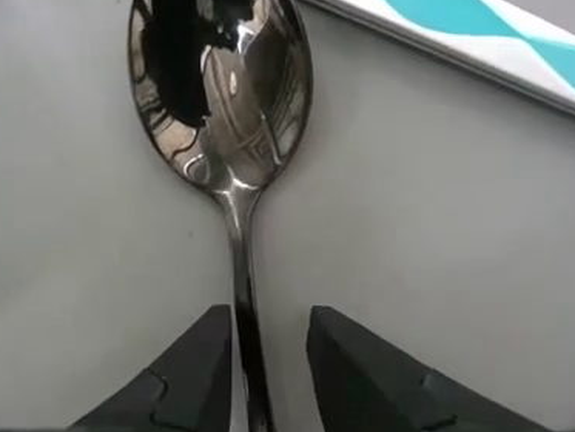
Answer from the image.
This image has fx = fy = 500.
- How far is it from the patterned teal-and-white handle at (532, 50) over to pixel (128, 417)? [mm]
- 92 mm
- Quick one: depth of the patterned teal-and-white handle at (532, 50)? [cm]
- 9.7 cm
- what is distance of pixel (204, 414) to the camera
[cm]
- 6.1 cm
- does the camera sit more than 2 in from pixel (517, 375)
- yes
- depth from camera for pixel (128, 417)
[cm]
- 5.7 cm
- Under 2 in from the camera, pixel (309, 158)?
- no
